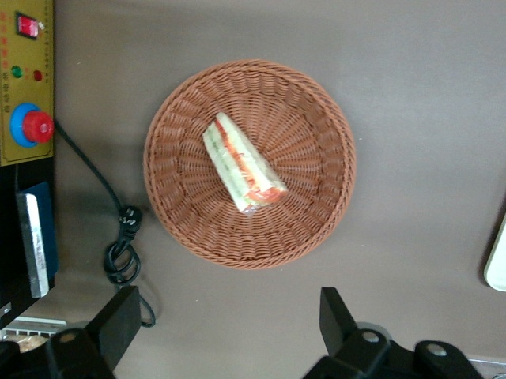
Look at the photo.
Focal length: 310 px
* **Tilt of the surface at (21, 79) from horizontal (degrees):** 90
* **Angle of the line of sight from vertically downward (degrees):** 13
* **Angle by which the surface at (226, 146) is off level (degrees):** 46
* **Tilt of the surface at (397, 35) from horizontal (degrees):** 0
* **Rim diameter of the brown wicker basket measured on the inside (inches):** 10.9
